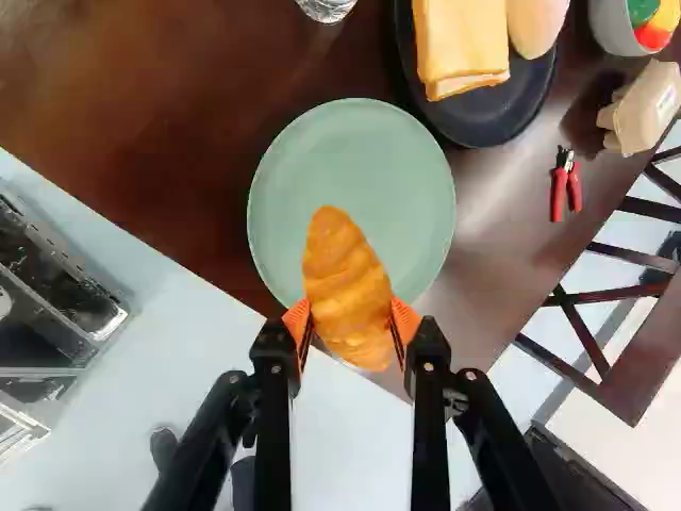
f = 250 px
Looking at the picture, what's the actual width of the croissant?
58 mm.
What is the longest measurement of the croissant?
115 mm.
